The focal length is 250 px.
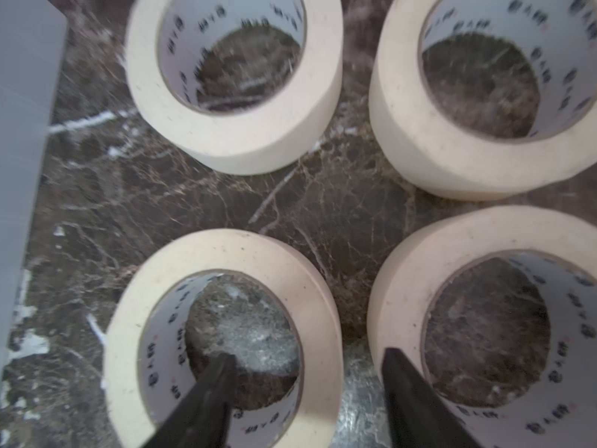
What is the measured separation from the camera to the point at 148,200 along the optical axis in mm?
167

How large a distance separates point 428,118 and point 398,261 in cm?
6.2

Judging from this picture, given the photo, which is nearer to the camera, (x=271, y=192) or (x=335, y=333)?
(x=335, y=333)

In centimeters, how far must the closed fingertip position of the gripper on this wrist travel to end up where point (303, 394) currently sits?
2.0

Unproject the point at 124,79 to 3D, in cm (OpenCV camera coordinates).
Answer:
(-12.2, -9.4, 17.8)

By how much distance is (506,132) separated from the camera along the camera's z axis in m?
0.14

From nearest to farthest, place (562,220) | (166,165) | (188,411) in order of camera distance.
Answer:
(188,411), (562,220), (166,165)

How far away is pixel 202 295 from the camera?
6.17 inches

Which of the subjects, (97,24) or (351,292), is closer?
(351,292)

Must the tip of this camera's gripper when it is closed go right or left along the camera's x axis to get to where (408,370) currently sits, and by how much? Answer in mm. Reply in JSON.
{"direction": "right", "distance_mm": 32}

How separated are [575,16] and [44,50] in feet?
1.01

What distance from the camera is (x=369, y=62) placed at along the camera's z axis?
15.7cm

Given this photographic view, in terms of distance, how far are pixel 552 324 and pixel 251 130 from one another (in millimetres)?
183

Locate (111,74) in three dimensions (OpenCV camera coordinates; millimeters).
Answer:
(-132, -99, 180)

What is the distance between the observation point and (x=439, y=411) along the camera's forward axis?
0.202 ft

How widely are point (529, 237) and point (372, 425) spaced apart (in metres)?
0.12

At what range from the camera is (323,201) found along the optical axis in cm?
15.3

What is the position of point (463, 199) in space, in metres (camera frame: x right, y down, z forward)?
(0.090, -0.013, 0.136)

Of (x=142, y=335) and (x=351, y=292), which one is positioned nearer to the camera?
(x=142, y=335)

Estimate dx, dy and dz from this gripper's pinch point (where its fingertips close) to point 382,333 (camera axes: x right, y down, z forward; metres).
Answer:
(0.034, -0.007, 0.012)

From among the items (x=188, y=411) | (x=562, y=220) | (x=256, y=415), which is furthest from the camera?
(x=256, y=415)

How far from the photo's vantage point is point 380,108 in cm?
12.7

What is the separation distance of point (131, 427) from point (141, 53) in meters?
0.17

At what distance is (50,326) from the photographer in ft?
0.55

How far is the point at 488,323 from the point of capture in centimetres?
13.5

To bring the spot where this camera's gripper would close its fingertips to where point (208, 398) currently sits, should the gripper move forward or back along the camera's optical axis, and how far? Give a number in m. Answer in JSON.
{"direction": "back", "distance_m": 0.023}

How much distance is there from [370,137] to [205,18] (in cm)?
12.3
